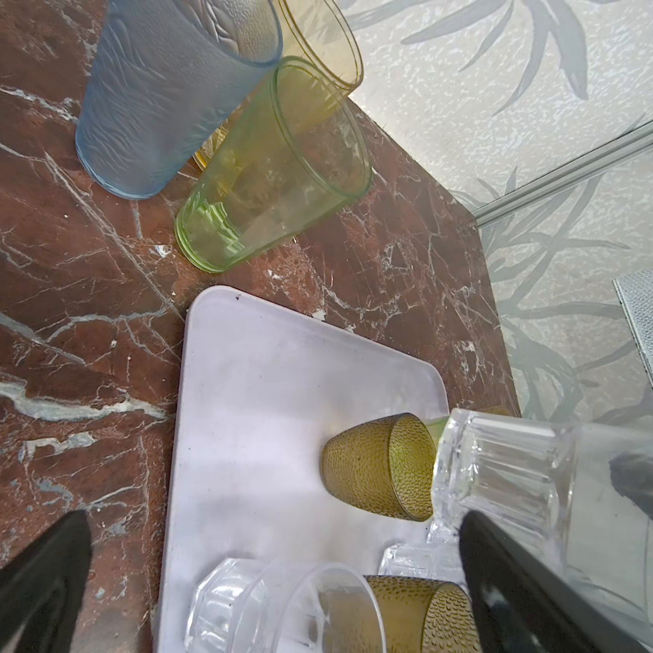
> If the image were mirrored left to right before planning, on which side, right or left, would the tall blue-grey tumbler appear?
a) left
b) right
b
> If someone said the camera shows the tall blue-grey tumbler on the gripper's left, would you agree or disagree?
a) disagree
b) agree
b
